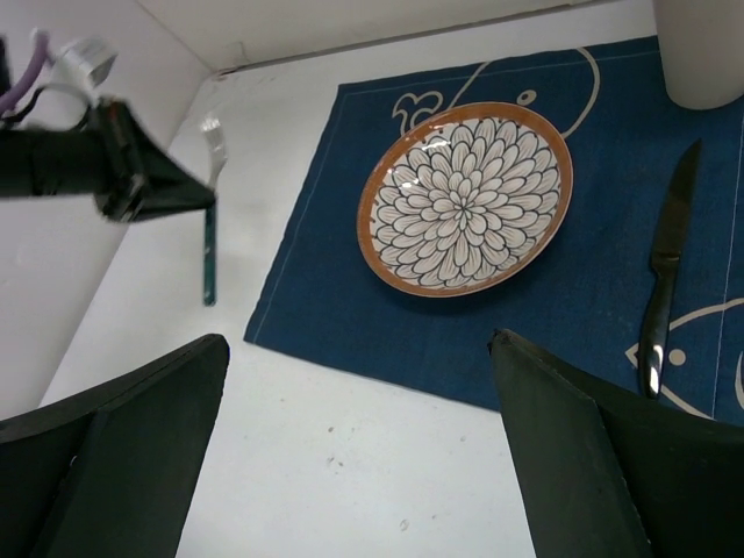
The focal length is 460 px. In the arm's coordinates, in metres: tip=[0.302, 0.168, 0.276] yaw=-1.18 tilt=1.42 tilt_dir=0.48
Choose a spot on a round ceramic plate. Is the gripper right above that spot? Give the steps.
Round ceramic plate: pixel (466, 198)
Where the gripper would land: (531, 454)
Offset right in the image ≈ -0.019 m
Offset up in the image ≈ 0.236 m
Image right, in the arm's axes = (cos(yaw), sin(yaw)) = (cos(-1.18), sin(-1.18)) = (0.381, -0.925)
Image up, in the arm's axes = (-sin(yaw), cos(yaw)) = (0.925, 0.381)
Move = offset right × image right + offset up × image up = -0.019 × (0.381, -0.925) + 0.236 × (0.925, 0.381) = (0.211, 0.107) m
Goal = tip + move = (0.302, 0.168) + (0.211, 0.107) = (0.513, 0.275) m
Length of the move = √(0.211² + 0.107²) = 0.237 m
Lined up (within 0.02 m)? 0.237 ≥ 0.02, so no
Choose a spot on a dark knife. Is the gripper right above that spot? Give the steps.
Dark knife: pixel (670, 237)
Where the gripper would land: (531, 454)
Offset right in the image ≈ 0.131 m
Offset up in the image ≈ 0.144 m
Image right, in the arm's axes = (cos(yaw), sin(yaw)) = (cos(-1.18), sin(-1.18)) = (0.381, -0.925)
Image up, in the arm's axes = (-sin(yaw), cos(yaw)) = (0.925, 0.381)
Move = offset right × image right + offset up × image up = 0.131 × (0.381, -0.925) + 0.144 × (0.925, 0.381) = (0.183, -0.066) m
Goal = tip + move = (0.302, 0.168) + (0.183, -0.066) = (0.485, 0.102) m
Length of the move = √(0.183² + (-0.066)²) = 0.195 m
Lined up (within 0.02 m)? 0.195 ≥ 0.02, so no
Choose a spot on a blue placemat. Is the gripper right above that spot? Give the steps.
Blue placemat: pixel (327, 313)
Where the gripper would land: (531, 454)
Offset right in the image ≈ -0.184 m
Offset up in the image ≈ 0.156 m
Image right, in the arm's axes = (cos(yaw), sin(yaw)) = (cos(-1.18), sin(-1.18)) = (0.381, -0.925)
Image up, in the arm's axes = (-sin(yaw), cos(yaw)) = (0.925, 0.381)
Move = offset right × image right + offset up × image up = -0.184 × (0.381, -0.925) + 0.156 × (0.925, 0.381) = (0.074, 0.230) m
Goal = tip + move = (0.302, 0.168) + (0.074, 0.230) = (0.376, 0.398) m
Length of the move = √(0.074² + 0.230²) = 0.242 m
Lined up (within 0.02 m)? 0.242 ≥ 0.02, so no
